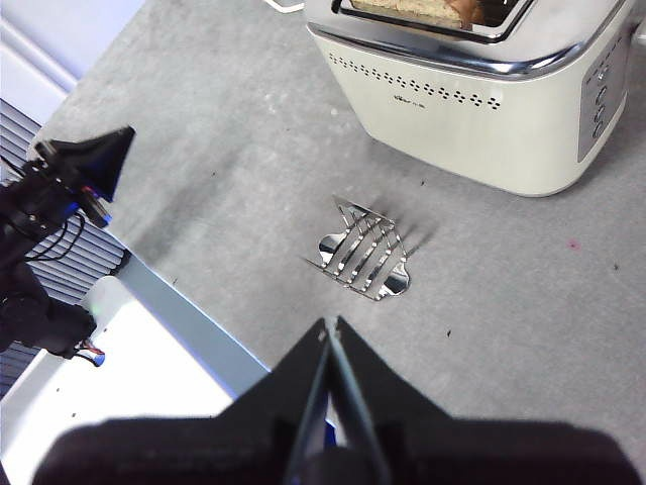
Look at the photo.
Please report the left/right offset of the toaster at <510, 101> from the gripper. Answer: 12.2 centimeters right
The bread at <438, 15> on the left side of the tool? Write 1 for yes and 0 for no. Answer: 0
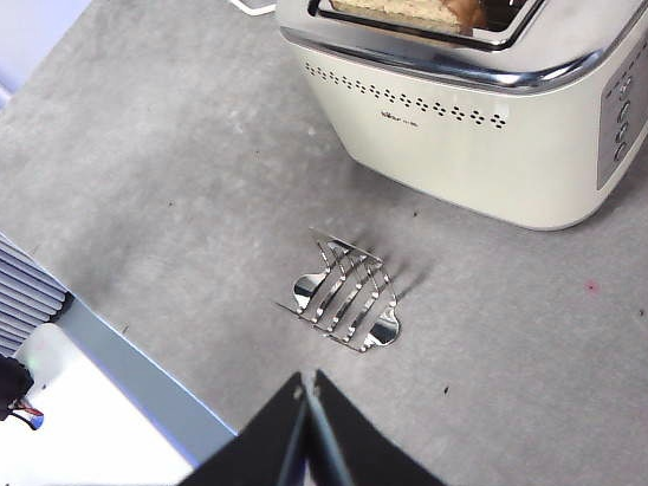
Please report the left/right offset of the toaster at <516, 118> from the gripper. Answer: 12.1 centimeters right
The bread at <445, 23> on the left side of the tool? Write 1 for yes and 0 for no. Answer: 0
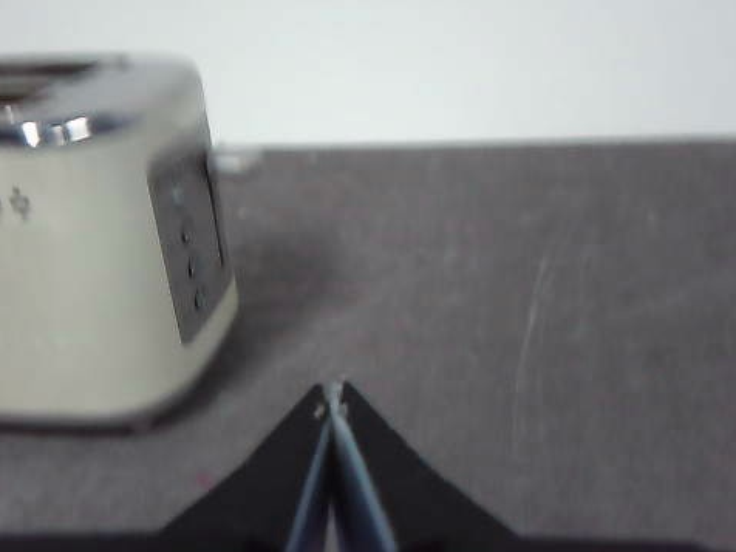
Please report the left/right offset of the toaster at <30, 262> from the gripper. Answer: 14.1 centimeters left
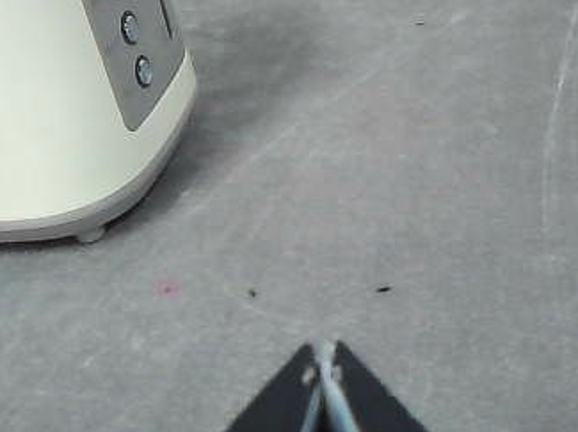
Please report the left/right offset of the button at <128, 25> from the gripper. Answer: 8.5 centimeters left
